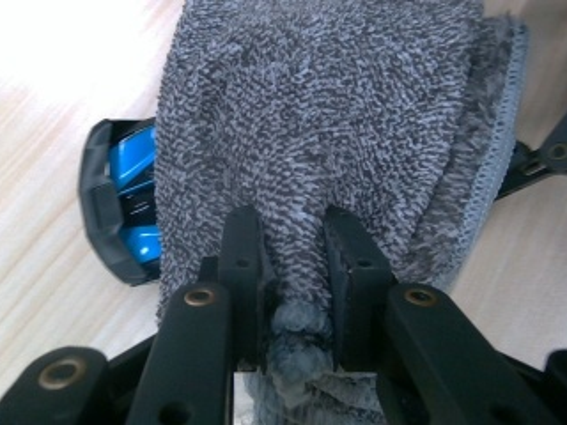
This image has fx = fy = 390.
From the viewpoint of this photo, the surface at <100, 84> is 193 millimetres away.
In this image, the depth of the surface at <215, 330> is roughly 61 millimetres.
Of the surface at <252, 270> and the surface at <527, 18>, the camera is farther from the surface at <527, 18>.
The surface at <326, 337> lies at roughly 85 millimetres from the camera.
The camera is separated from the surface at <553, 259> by 153 millimetres.
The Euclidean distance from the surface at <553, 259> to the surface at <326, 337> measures 115 millimetres.
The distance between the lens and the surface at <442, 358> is 57 millimetres.
